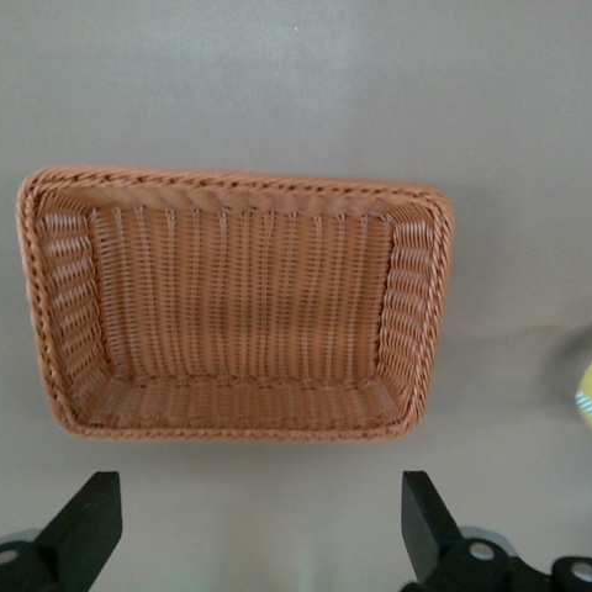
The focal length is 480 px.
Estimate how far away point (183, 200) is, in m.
0.395
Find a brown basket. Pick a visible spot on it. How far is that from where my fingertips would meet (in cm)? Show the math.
Where the fingertips would meet: pixel (262, 482), depth ≈ 16.4 cm
Brown basket: pixel (210, 305), depth ≈ 45.8 cm
Ahead = object depth - fingertip depth = 45.8 - 16.4 = 29.4 cm
Right of the fingertips ≈ -6.8 cm
Down from the fingertips ≈ -5.9 cm
Straight-line distance = sqrt(ahead^2 + right^2 + down^2) = sqrt(29.4^2 + (-6.8)^2 + (-5.9)^2) = 30.7 cm
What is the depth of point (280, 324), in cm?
47.2
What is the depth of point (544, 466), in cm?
56.4
